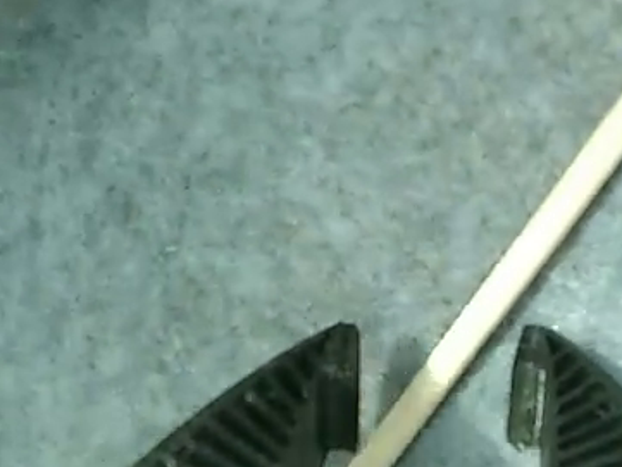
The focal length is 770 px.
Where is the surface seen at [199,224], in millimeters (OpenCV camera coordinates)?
(-22, -2, 158)

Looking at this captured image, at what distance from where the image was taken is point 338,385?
0.118m

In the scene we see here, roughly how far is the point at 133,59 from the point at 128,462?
0.081m

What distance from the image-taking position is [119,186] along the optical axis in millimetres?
165

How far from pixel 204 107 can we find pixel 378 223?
4.3 cm

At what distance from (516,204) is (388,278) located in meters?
0.027

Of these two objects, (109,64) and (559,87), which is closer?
(559,87)

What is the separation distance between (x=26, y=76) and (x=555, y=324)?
121 mm

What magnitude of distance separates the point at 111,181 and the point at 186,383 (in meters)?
0.044

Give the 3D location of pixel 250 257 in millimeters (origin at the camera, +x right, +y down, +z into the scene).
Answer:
(-12, 5, 154)

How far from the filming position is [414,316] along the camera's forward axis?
0.461 feet

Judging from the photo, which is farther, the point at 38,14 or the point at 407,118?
the point at 38,14

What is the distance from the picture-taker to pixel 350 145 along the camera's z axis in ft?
0.475

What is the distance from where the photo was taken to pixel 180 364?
159 millimetres

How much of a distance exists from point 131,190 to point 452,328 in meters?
0.072

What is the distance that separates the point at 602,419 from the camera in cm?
10.1

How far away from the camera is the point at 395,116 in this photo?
0.141 meters

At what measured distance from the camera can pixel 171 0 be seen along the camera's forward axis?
0.160m

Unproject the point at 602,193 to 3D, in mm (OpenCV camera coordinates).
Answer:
(49, -7, 126)

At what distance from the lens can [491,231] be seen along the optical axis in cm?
13.4

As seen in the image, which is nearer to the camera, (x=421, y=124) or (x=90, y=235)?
(x=421, y=124)
